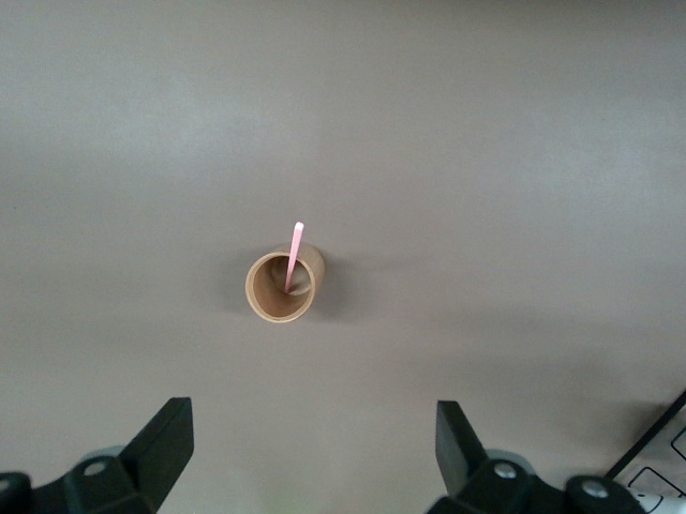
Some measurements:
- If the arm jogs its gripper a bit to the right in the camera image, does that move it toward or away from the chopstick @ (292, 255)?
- away from
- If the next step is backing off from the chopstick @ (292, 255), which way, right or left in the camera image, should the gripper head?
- right
